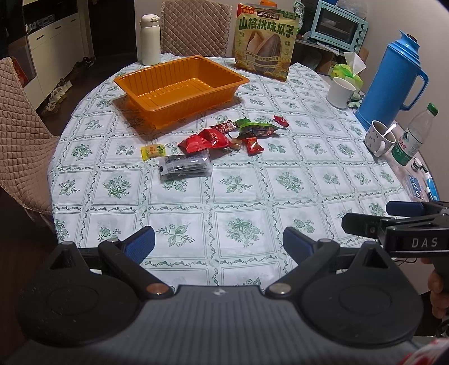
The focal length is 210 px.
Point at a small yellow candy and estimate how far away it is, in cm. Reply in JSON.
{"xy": [153, 151], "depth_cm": 36.3}
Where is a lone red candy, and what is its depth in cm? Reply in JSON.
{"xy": [281, 120], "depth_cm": 45.2}
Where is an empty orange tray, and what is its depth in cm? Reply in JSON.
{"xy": [157, 81], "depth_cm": 50.3}
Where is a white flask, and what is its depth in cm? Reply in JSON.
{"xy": [150, 39], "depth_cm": 55.3}
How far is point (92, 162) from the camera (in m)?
0.347
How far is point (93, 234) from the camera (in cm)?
26.5
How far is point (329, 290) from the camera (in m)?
0.053
